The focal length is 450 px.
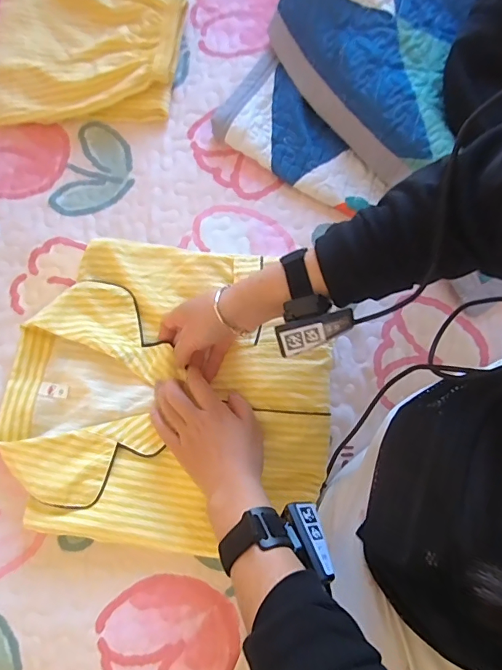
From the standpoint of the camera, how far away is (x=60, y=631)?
426mm

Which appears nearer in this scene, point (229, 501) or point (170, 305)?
point (229, 501)

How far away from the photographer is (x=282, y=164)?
0.569 meters

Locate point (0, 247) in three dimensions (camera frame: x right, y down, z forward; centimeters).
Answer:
(-31.0, -10.7, 55.2)

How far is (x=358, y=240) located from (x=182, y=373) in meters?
0.238

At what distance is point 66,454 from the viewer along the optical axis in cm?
45.8

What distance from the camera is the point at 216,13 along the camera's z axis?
0.650 metres

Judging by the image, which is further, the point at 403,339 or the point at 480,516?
the point at 403,339

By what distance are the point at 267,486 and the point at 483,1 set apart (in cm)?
57.3

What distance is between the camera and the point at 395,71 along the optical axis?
0.547 meters

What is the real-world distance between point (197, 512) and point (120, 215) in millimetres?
369

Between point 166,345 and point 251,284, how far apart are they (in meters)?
0.141

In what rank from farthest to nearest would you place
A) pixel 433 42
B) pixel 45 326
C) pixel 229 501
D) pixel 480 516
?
pixel 433 42, pixel 45 326, pixel 229 501, pixel 480 516

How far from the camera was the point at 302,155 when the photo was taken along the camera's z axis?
566 millimetres

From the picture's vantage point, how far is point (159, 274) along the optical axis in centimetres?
53.2

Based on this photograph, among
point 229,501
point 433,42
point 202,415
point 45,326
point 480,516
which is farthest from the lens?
point 433,42

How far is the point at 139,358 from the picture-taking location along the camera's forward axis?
50.2cm

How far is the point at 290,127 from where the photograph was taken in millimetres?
572

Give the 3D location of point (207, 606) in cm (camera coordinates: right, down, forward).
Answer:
(-4.4, 27.5, 44.5)

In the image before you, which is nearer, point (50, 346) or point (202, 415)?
point (202, 415)

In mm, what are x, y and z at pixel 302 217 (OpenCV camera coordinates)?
(63, -143, 560)

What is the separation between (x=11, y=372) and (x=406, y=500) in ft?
1.408

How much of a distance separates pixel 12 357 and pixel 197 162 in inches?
13.12
